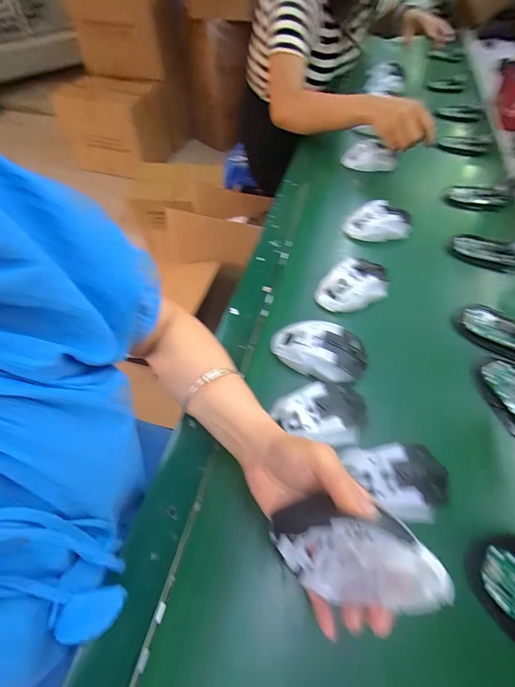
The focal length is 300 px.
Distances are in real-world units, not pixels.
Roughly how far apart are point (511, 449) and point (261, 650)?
0.360 meters

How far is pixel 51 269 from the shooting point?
6.89 inches

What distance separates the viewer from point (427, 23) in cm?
72.1

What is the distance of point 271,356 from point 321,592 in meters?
0.236

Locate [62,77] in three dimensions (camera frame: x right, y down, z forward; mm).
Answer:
(-1221, -1664, 1907)

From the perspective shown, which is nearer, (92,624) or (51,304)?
(51,304)

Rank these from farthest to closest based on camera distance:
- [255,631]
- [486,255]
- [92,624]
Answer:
[486,255] → [255,631] → [92,624]

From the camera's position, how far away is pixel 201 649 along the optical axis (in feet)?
1.102

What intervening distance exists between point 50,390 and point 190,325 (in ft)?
0.591

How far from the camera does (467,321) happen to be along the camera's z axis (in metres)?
0.411

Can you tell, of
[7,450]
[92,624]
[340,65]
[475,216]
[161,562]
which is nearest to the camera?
[7,450]

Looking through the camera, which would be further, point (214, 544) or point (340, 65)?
point (340, 65)

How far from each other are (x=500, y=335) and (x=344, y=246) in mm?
257

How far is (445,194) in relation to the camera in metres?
0.566

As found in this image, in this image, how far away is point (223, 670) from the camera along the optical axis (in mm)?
325

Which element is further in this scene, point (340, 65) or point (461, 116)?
point (340, 65)

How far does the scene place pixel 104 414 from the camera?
0.230 meters

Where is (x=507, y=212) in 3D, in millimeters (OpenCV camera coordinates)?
(456, -240, 556)

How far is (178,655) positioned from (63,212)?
0.444 meters

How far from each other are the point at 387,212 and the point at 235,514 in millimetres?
510

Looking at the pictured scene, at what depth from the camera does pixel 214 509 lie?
41.4cm

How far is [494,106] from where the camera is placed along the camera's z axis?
720 mm

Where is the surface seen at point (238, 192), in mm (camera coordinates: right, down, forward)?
(-74, -593, 1199)
